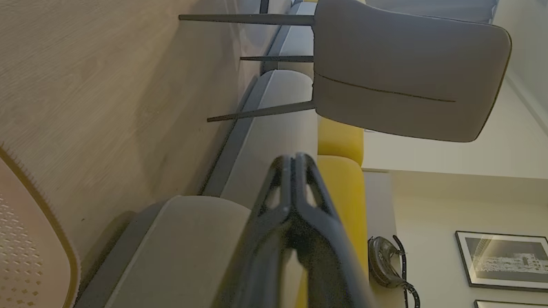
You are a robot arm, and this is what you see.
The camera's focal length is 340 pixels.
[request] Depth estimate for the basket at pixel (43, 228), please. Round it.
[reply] 18 inches
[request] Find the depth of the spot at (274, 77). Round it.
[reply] 71 inches
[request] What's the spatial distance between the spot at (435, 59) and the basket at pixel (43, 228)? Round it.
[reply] 37 inches
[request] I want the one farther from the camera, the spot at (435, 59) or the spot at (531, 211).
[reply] the spot at (531, 211)
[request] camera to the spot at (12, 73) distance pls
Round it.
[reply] 21 inches
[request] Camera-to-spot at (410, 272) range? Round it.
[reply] 98 inches
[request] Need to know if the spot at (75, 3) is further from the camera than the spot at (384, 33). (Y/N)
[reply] N
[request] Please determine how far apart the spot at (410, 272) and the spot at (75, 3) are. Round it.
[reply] 101 inches
